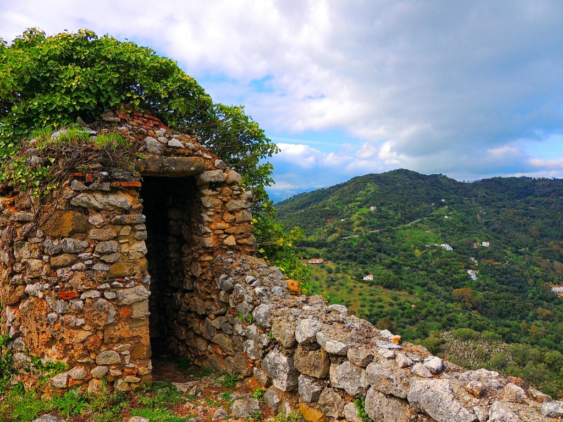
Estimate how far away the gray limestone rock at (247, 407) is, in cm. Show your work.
Endpoints: (230, 407), (260, 407)
Real size ≈ 36.4 cm
Size in pixels = 260 − 230 = 30 px
Focal length ≈ 330 px
Depth = focal length × real size / size in pixels = 330 × 36.4 / 30 = 400.4 cm
